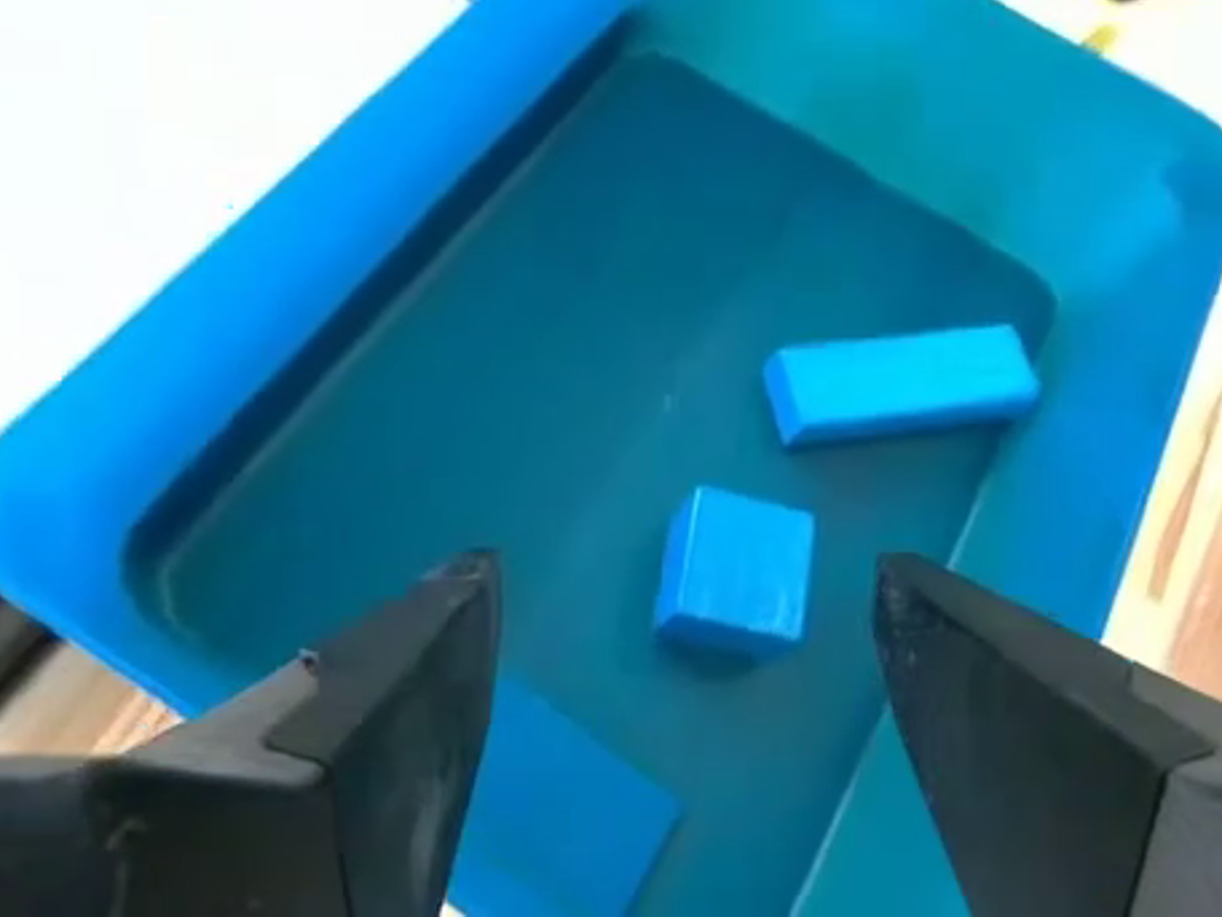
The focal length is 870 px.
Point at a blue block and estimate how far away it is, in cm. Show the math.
Location: (883, 384)
Endpoints: (769, 399), (1030, 368)
Span in pixels = √((1030 - 769)² + (399 - 368)²) = 263 px
True span ≈ 7.7 cm
Distance = focal length · true span / span in pixels = 870 · 7.7 / 263 = 25.5 cm
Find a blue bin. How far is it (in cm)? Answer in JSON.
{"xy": [716, 156], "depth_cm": 27.9}
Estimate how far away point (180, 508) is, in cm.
20.1
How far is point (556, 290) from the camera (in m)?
0.250
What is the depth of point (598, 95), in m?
0.280
